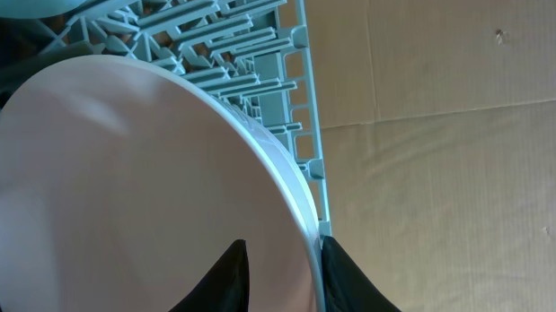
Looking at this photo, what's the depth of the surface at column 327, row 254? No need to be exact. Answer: The estimated depth of the surface at column 327, row 254 from the camera is 8 centimeters.
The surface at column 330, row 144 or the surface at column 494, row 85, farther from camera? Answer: In this photo, of the surface at column 330, row 144 and the surface at column 494, row 85, the more distant one is the surface at column 330, row 144.
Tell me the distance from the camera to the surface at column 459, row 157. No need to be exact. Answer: From where the picture was taken, the surface at column 459, row 157 is about 50 centimeters away.
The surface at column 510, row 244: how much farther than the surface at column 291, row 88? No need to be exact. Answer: Taking the surface at column 291, row 88 as the reference, the surface at column 510, row 244 is farther away by 12 centimeters.
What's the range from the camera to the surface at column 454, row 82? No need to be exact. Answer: From the viewpoint of this photo, the surface at column 454, row 82 is 49 centimeters away.
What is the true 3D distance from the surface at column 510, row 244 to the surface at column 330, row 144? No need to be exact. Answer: The vector from the surface at column 510, row 244 to the surface at column 330, row 144 has a length of 35 centimeters.
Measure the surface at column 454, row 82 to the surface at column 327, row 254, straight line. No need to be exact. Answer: A string stretched from the surface at column 454, row 82 to the surface at column 327, row 254 would measure 52 centimeters.
